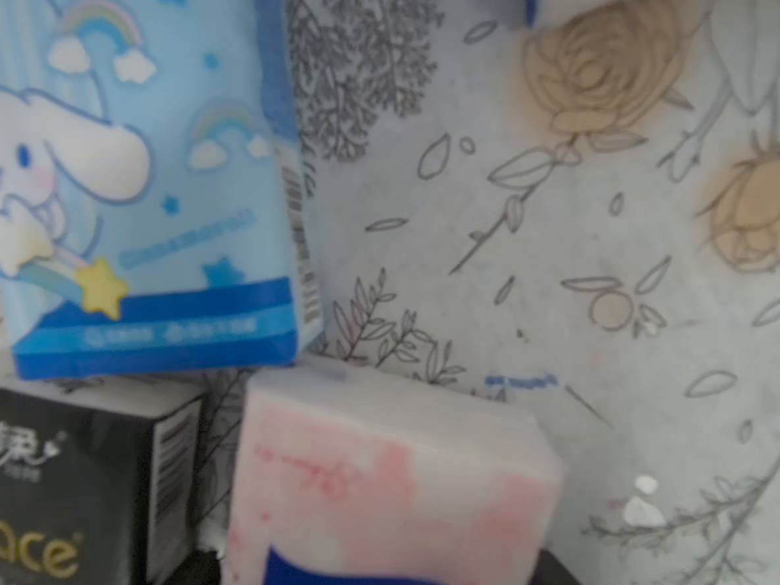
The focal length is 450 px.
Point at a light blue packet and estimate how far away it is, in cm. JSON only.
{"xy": [117, 34], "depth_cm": 6.4}
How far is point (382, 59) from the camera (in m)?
0.085
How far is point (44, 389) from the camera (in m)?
0.084
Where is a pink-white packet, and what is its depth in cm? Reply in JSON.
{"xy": [398, 482], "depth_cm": 6.6}
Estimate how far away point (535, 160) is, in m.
0.084
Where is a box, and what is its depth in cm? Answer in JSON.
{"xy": [68, 458], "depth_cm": 8.2}
